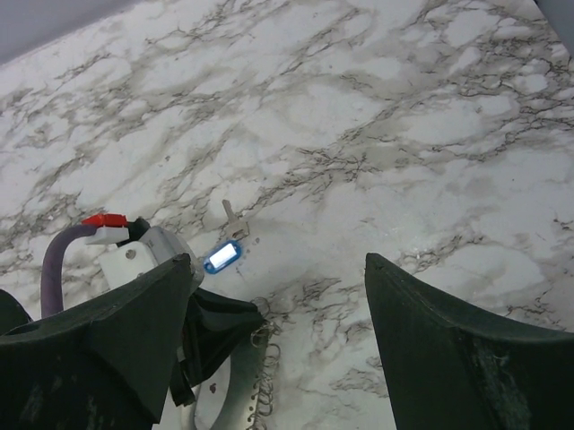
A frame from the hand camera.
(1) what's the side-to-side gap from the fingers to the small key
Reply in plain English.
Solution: The lateral move that lines the hand up with the small key is 5.1 centimetres to the left.
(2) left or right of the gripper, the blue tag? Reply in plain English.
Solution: The blue tag is positioned to the gripper's left.
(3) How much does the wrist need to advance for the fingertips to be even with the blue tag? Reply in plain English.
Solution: The remaining forward travel before the fingers are even with the blue tag is 13.9 centimetres.
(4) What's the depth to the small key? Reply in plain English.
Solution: The camera's distance to the small key comes out to 39.6 centimetres.
